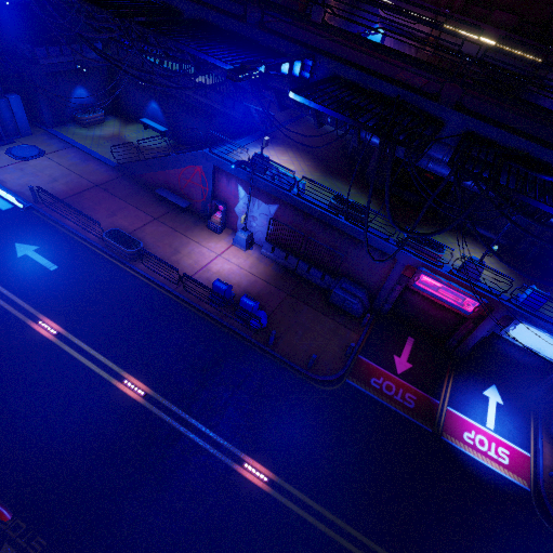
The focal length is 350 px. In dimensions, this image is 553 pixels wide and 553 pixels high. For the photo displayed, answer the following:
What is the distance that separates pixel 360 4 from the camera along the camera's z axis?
29.0 m

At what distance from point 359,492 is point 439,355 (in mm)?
9355

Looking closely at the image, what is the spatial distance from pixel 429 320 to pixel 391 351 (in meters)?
3.20

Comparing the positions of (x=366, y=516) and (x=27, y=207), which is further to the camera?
(x=27, y=207)

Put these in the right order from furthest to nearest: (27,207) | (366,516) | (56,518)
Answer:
(27,207), (366,516), (56,518)

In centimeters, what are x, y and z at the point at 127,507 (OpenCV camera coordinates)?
(-510, 798, 1216)

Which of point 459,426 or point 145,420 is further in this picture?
point 459,426

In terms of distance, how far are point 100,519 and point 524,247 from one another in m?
24.1

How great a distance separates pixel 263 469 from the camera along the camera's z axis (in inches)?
536

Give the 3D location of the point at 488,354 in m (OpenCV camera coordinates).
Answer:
(12.26, 4.51, 18.90)

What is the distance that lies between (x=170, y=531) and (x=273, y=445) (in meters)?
4.57

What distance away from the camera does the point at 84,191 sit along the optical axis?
23699mm

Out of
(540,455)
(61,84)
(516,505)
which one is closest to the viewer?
(516,505)

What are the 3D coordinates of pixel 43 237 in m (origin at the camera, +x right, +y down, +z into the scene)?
(-12.82, -2.12, 20.44)

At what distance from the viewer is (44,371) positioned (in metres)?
15.1

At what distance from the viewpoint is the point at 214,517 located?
40.3 ft

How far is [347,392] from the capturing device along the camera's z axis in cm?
1661

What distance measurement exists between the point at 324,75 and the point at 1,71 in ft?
88.2

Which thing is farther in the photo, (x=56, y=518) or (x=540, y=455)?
(x=540, y=455)

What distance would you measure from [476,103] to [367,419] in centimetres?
1325

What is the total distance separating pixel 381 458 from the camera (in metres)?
14.6

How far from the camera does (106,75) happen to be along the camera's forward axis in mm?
29904

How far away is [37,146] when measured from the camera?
26177 mm
